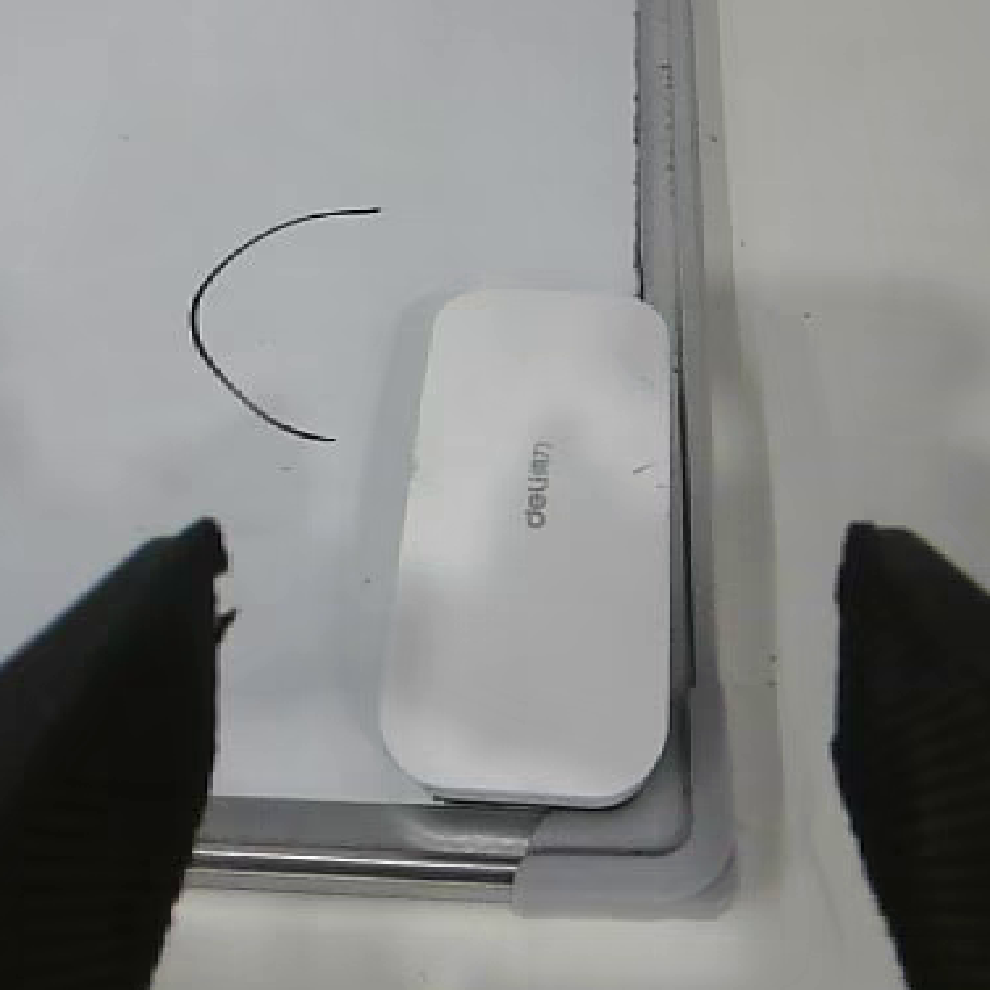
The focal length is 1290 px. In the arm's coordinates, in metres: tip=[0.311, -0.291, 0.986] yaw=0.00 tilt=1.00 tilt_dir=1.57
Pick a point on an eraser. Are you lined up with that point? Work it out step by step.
Eraser: pixel (529, 542)
Going straight down, the gripper lands at: (499, 936)
Error right in the image: about 0.007 m
Error up in the image: about 0.075 m
Image right, in the arm's axes = (cos(yaw), sin(yaw)) = (cos(0.00), sin(0.00)) = (1.000, 0.000)
Image up, in the arm's axes = (-sin(yaw), cos(yaw)) = (0.000, 1.000)
Move = error right * image right + error up * image up = 0.007 * (1.000, 0.000) + 0.075 * (0.000, 1.000) = (0.007, 0.075) m
Goal = tip + move = (0.311, -0.291) + (0.007, 0.075) = (0.318, -0.216) m
Distance to move = sqrt(0.007^2 + 0.075^2) = 0.075 m
Lined up (within 0.02 m)? 0.075 >= 0.02, so no
